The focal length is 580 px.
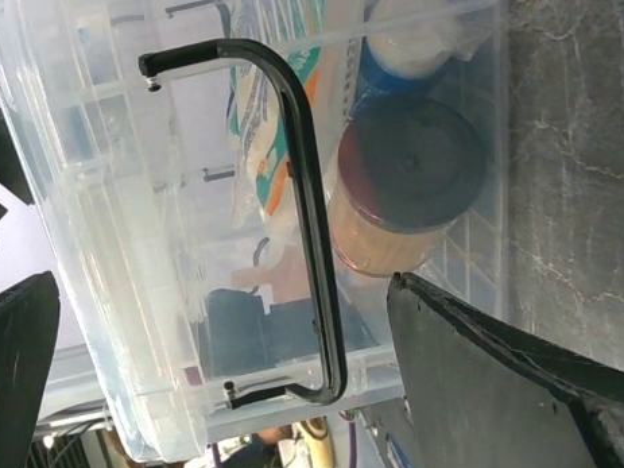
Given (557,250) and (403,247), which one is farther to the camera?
(403,247)

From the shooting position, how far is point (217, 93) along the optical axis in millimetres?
155

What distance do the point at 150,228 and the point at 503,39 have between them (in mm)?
110

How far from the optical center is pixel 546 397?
81 millimetres

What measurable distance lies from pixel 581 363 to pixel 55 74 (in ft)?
0.404

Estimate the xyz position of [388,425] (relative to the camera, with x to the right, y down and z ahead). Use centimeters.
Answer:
(5.5, 14.2, 44.9)

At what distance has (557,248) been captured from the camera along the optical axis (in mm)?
167

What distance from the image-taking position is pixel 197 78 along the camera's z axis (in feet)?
0.489

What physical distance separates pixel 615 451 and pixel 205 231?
0.394 feet

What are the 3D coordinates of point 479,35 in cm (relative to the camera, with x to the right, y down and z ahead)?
(4.6, -5.5, 16.8)

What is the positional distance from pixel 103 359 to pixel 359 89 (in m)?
0.109

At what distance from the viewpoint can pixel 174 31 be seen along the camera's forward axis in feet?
0.469

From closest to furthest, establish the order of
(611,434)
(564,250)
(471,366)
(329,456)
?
1. (611,434)
2. (471,366)
3. (564,250)
4. (329,456)

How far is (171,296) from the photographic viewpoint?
0.168 metres

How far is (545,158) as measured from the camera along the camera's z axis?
0.162m

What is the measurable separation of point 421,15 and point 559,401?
0.383 feet

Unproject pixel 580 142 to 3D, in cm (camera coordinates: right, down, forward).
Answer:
(6.1, -2.1, 14.5)

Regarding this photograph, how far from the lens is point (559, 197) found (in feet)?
0.520

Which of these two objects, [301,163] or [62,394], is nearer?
[301,163]

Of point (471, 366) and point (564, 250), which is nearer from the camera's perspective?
point (471, 366)

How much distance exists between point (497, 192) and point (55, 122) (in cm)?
13.2

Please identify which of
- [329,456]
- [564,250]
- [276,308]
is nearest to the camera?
[564,250]

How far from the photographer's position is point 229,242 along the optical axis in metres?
0.173
